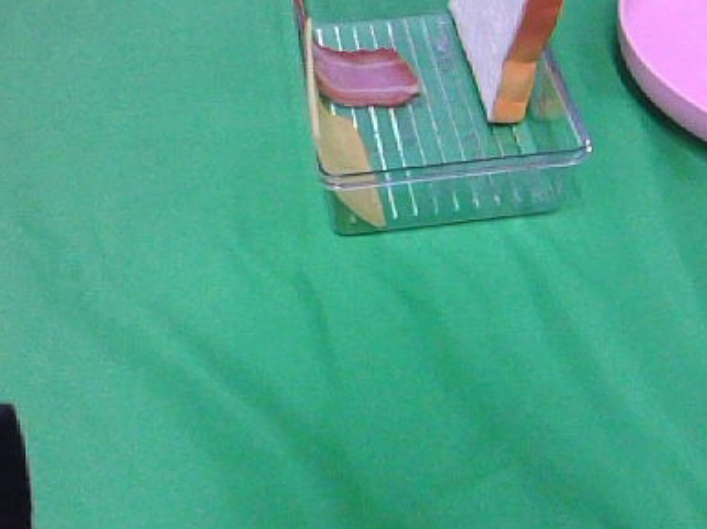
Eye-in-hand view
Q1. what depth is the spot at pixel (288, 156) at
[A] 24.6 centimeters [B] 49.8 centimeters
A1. B

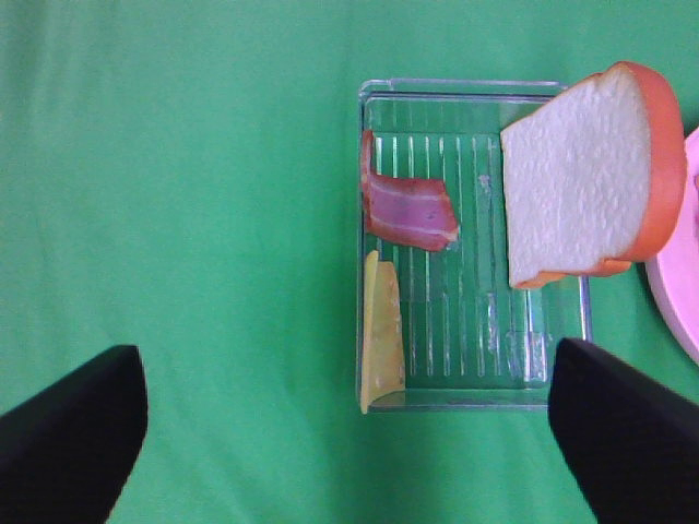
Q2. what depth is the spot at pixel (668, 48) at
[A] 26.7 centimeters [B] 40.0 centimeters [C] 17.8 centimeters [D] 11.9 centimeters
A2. B

